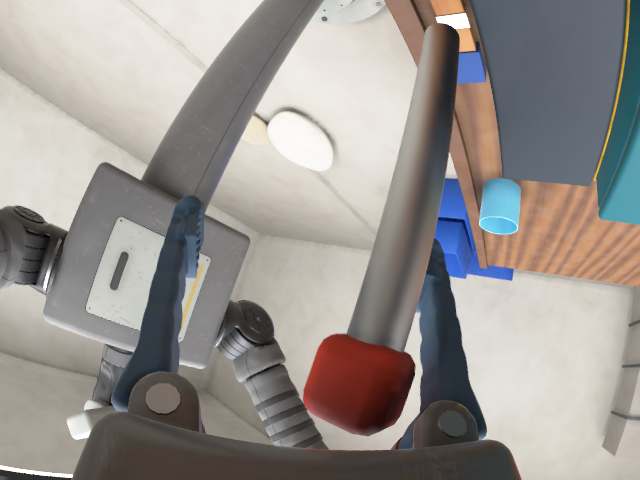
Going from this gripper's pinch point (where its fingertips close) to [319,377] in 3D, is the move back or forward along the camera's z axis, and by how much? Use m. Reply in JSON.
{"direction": "back", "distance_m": 0.084}

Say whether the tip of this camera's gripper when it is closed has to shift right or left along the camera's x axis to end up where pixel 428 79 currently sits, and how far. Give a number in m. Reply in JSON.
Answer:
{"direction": "right", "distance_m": 0.057}

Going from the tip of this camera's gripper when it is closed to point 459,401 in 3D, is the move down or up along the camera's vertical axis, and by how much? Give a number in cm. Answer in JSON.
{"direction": "down", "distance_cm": 5.1}

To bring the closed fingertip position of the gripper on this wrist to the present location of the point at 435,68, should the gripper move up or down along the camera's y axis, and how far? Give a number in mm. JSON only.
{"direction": "up", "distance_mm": 83}

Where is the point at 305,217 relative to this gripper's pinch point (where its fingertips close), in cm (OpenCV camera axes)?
(-18.0, -28.7, 368.8)

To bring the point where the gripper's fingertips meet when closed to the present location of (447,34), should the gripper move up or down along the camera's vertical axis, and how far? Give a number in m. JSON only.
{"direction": "up", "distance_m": 0.115}

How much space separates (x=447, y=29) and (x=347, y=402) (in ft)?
0.619

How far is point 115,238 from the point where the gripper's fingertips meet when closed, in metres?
0.378

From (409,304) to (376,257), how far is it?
20mm

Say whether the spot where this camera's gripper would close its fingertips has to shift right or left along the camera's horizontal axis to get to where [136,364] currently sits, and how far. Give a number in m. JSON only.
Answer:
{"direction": "left", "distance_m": 0.045}

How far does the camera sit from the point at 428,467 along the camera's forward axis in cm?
4.8

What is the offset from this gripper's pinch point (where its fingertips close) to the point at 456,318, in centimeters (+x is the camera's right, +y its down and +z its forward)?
(6.3, 3.4, -6.0)

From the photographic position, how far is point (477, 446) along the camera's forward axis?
0.175 ft

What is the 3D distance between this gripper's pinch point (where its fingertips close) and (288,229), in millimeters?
4591

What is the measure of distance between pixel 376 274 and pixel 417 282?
15 mm

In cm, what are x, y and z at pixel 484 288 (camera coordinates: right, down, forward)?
(199.0, 58.7, 327.4)

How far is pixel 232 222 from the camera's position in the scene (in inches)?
205.57

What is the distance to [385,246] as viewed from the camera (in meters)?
0.105

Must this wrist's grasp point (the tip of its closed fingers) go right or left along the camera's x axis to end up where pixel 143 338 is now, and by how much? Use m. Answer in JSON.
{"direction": "left", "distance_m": 0.047}

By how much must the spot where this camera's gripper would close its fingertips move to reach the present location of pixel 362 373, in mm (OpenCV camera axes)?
(18, 41, -91)
